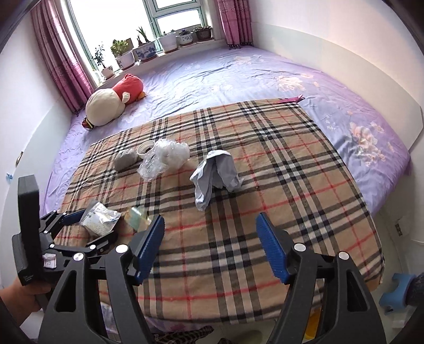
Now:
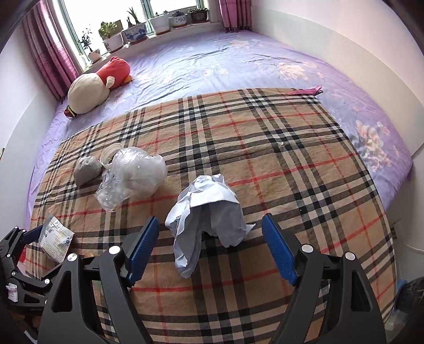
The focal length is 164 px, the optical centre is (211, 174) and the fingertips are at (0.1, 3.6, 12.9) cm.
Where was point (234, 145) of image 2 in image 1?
[233, 138]
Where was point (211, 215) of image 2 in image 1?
[217, 165]
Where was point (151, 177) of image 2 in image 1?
[180, 155]
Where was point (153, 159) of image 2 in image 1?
[181, 145]
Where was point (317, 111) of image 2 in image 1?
[297, 113]
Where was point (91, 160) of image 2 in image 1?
[131, 150]
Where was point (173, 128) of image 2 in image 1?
[191, 130]
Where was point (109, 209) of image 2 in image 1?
[148, 179]
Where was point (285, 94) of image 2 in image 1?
[272, 103]
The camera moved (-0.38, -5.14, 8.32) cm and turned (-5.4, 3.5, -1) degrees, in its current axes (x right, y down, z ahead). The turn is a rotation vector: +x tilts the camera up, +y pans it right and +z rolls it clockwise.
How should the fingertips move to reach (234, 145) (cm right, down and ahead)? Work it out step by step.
In image 1: (233, 138)
Lens distortion: small
Corrected for the turn = (233, 138) rotated by (5.4, -3.5, 1) degrees = (224, 122)
Parallax in y = 122 - 145 = -23 px
Pixels from centre = 122 - 174 = -52 px
Depth = (focal length * move down - pixels from centre * move ahead) / parallax = (164 * (-5.14) - (-52) * 8.32) / (-23) = (-842.96 - (-432.64)) / (-23) = -410.32 / (-23) = 17.8 cm
Right of the camera = (x - centre x) * depth / focal length = (234 - 211) * 17.8 / 164 = 2.5 cm
Down from the camera = (y - centre y) * depth / focal length = (145 - 174) * 17.8 / 164 = -3.1 cm
From the fingertips = (right, down, depth) - fingertips = (2.5, -3.1, 17.8) - (0.1, 3.6, 12.9) = (2.4, -6.7, 4.9) cm
Between the fingers? no
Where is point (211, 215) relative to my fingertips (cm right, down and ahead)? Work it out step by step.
In image 1: (217, 165)
Lens distortion: small
Corrected for the turn = (217, 165) rotated by (5.4, -3.5, 1) degrees = (207, 149)
Parallax in y = 149 - 215 = -66 px
Pixels from centre = 149 - 174 = -25 px
Depth = (focal length * move down - pixels from centre * move ahead) / parallax = (164 * (-5.14) - (-25) * 8.32) / (-66) = (-842.96 - (-208)) / (-66) = -634.96 / (-66) = 9.6 cm
Right of the camera = (x - centre x) * depth / focal length = (211 - 211) * 9.6 / 164 = 0.0 cm
Down from the camera = (y - centre y) * depth / focal length = (215 - 174) * 9.6 / 164 = 2.4 cm
From the fingertips = (right, down, depth) - fingertips = (0.0, 2.4, 9.6) - (0.1, 3.6, 12.9) = (-0.1, -1.2, -3.3) cm
Between the fingers? no
